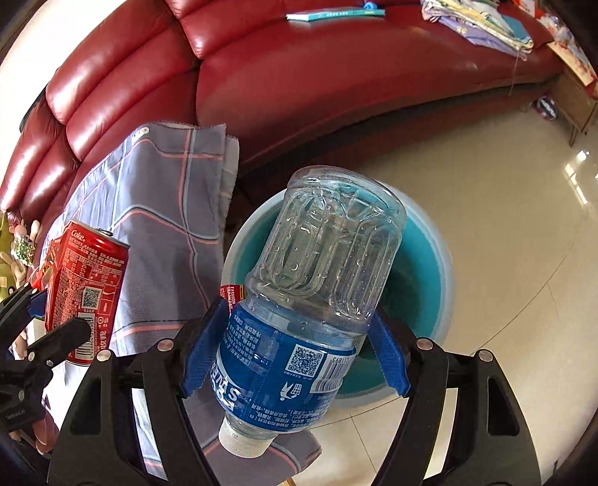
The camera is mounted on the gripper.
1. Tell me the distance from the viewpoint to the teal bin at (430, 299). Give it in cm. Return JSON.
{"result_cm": 20.5}
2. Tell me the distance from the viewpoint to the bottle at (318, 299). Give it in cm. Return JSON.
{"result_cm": 8.1}
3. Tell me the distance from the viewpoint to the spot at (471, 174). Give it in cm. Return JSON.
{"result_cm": 61.0}
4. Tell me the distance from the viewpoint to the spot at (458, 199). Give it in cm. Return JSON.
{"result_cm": 60.1}
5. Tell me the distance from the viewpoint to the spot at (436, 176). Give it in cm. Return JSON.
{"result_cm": 64.4}
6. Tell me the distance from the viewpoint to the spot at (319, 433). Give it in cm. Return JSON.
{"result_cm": 48.2}
